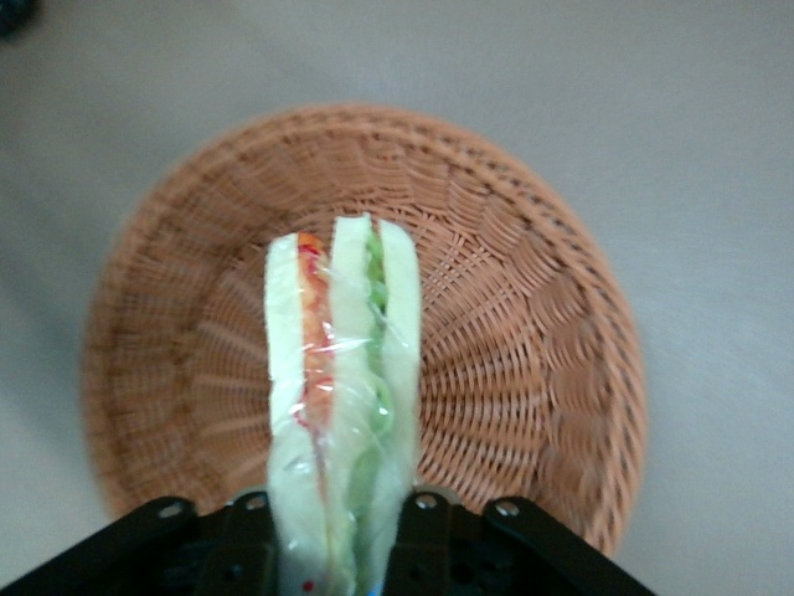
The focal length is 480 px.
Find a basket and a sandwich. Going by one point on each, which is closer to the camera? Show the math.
Basket: pixel (534, 397), depth ≈ 25.6 cm
Sandwich: pixel (343, 309), depth ≈ 13.6 cm
Depths: 13.6 < 25.6
Closer: sandwich
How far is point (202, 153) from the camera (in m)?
0.244
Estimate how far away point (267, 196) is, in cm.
26.7
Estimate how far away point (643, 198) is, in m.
0.249
